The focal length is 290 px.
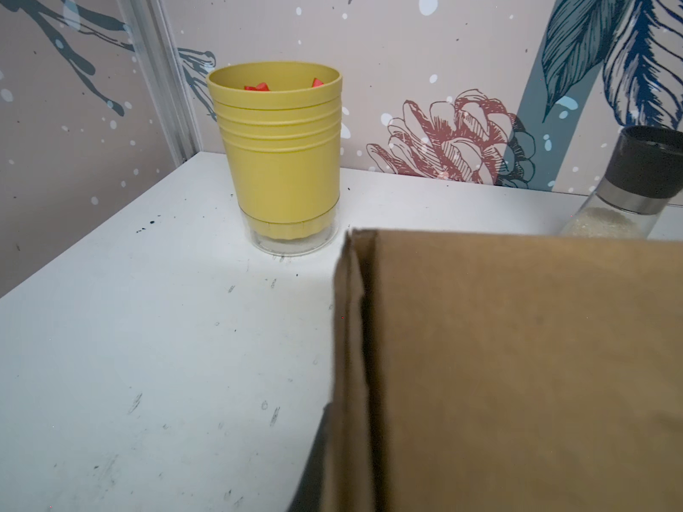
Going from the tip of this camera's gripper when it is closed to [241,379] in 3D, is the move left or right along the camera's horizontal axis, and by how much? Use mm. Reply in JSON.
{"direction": "left", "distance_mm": 75}

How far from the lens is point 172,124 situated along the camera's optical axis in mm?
502

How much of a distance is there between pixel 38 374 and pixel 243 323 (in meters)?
0.149

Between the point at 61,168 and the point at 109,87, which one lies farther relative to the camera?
the point at 109,87

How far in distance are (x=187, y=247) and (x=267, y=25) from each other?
32.4 centimetres

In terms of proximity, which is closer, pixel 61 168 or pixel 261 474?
pixel 261 474

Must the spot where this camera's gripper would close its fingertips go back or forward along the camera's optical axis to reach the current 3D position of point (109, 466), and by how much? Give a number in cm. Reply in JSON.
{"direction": "forward", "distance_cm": 8.5}

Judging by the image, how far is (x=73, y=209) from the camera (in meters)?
0.382

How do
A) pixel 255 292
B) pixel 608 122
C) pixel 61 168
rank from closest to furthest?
pixel 255 292
pixel 61 168
pixel 608 122

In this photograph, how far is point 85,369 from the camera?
224mm

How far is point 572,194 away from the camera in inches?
18.06

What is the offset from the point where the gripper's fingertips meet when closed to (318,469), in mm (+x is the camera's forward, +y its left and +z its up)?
(-27, 6, 3)

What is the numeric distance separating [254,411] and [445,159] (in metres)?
0.435

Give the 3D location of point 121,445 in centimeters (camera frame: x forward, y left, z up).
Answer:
(18.8, 14.0, -11.3)

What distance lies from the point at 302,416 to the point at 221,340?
0.298 ft

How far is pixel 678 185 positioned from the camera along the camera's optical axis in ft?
0.734

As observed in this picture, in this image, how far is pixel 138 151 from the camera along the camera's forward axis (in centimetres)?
46.2

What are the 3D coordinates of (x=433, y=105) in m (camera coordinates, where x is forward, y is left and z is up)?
(0.433, -0.140, 0.215)

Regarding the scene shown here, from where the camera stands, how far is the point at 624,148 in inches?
9.19

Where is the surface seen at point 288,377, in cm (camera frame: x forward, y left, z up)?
(22.0, 4.0, -8.5)

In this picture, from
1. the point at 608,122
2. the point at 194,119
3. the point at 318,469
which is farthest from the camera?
the point at 194,119

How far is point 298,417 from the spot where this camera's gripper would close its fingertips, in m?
0.122

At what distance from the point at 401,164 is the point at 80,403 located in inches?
18.59

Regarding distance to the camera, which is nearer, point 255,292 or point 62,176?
point 255,292

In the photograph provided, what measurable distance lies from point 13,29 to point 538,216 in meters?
0.631

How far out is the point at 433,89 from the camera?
422mm

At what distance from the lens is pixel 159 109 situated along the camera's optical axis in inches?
18.99
